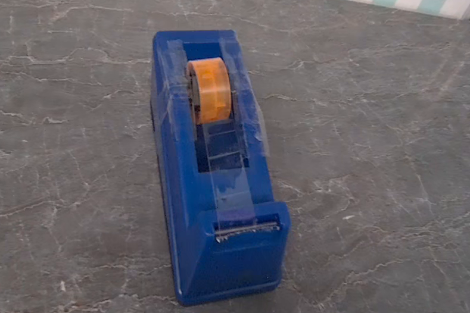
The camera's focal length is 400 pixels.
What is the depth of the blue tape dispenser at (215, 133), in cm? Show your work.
True size ~ 16.0 cm
Opposite edges: (201, 30), (238, 296)
Size in pixels = sqrt((238 - 201)**2 + (296 - 30)**2) = 269 px
Depth = focal length * true size / size in pixels = 400 * 16.0 / 269 = 23.8 cm
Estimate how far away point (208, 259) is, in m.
0.194
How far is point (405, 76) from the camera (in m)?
0.394
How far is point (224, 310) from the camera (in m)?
0.226
